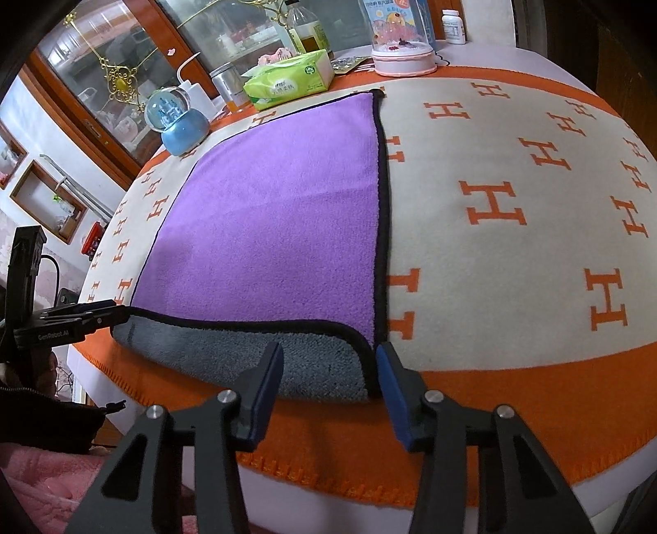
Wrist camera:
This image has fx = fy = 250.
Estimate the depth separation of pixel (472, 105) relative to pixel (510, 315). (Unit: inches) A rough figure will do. 3
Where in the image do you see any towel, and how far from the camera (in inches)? (267, 229), 8 in
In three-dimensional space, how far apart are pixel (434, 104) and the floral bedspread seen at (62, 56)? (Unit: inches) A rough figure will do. no floral bedspread in this image
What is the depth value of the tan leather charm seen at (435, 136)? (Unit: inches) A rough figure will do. can't see any tan leather charm
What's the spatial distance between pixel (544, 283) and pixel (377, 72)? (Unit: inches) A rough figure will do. 16
